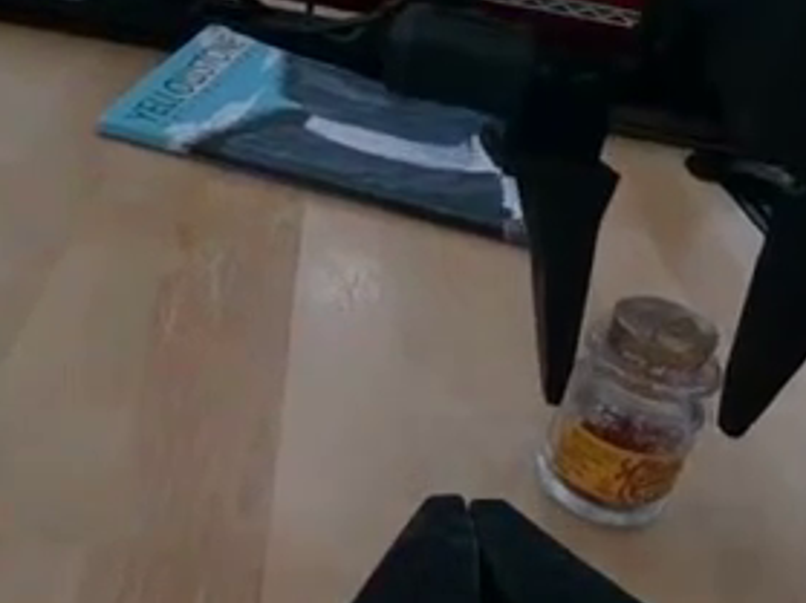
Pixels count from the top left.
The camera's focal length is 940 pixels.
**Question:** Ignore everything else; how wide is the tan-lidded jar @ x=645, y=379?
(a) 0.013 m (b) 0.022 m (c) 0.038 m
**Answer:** c

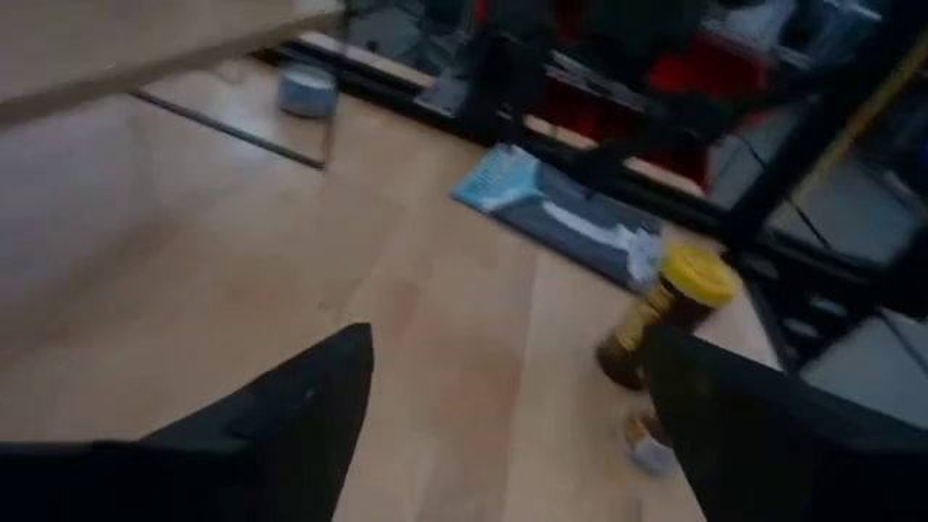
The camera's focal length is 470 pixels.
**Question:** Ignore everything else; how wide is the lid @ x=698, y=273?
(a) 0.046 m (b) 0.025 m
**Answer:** a

